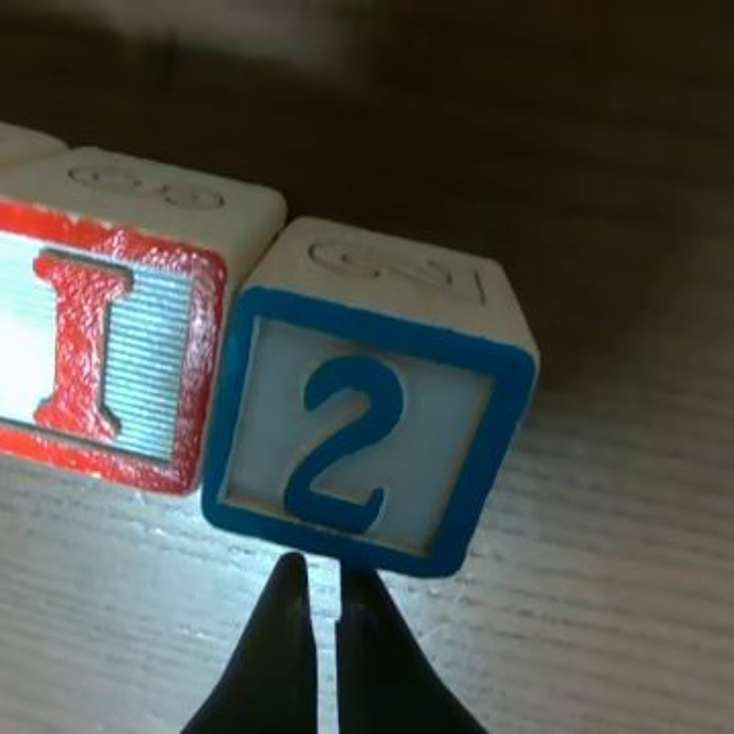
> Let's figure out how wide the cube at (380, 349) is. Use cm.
2.9cm
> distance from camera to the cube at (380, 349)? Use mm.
64mm
